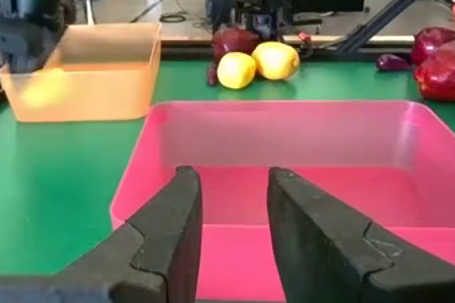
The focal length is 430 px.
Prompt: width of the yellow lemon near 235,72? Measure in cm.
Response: Something like 5.5 centimeters.

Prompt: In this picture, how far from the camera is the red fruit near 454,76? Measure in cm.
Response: It's 54.7 centimeters away.

